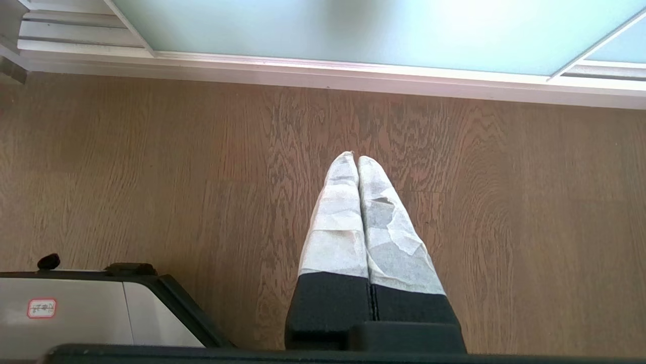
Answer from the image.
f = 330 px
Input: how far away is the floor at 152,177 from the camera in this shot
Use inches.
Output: About 28.0 inches.
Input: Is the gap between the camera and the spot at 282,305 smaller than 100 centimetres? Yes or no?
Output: yes
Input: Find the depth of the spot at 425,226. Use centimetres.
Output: Close to 70.9 centimetres.
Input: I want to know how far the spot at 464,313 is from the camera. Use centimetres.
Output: Depth: 68.0 centimetres.
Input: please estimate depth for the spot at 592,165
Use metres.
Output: 0.756 metres, roughly.
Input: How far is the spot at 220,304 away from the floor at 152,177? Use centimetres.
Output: Around 31.3 centimetres, point to point.
